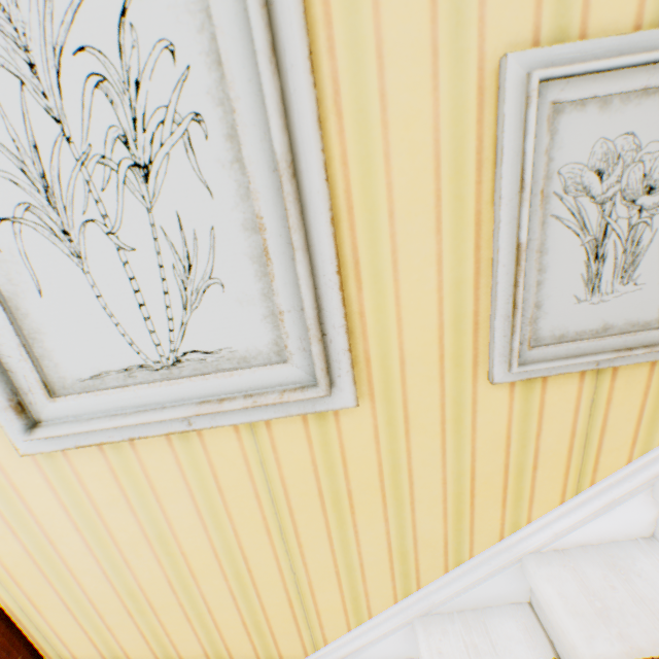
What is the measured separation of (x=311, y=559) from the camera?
0.95 metres

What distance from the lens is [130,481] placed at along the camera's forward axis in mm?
814

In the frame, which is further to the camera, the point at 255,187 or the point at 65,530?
the point at 65,530

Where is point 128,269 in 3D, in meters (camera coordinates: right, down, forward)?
(-0.37, -0.11, 0.61)

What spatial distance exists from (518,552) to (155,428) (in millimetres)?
1055

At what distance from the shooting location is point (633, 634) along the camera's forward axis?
2.52 ft

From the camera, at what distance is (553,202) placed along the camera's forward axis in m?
0.60

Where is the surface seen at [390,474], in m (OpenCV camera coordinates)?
(0.16, 0.37, 0.84)

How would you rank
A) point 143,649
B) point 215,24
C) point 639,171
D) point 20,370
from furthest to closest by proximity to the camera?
1. point 143,649
2. point 20,370
3. point 639,171
4. point 215,24

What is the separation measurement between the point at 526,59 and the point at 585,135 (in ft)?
0.55

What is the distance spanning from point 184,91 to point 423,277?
511 mm

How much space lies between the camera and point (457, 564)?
0.98 m

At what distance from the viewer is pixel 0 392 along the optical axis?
638 mm

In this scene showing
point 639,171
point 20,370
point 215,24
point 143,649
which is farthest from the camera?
point 143,649

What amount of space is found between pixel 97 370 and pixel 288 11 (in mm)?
712

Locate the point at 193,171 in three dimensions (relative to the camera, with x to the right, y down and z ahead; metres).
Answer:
(-0.23, -0.26, 0.55)

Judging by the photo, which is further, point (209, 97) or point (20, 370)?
point (20, 370)

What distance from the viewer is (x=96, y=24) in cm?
48

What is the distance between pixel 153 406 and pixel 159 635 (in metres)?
0.90

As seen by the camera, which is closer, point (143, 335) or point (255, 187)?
point (255, 187)

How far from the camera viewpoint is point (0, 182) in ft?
1.79

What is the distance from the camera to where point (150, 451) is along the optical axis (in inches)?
30.9

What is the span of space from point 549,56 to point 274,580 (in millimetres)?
1352
